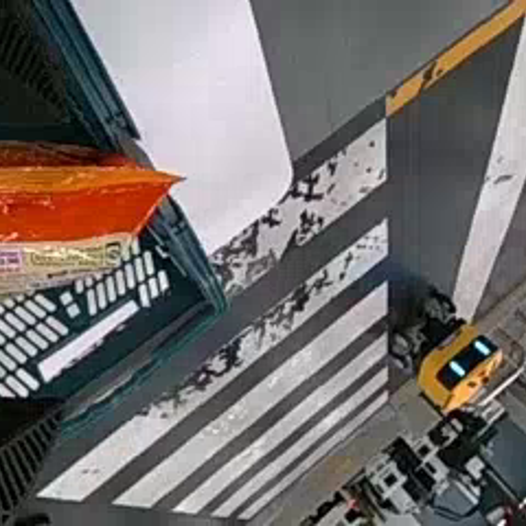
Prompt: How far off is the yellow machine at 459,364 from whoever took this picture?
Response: Around 12.4 ft.

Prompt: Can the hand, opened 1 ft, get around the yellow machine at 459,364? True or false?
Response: False

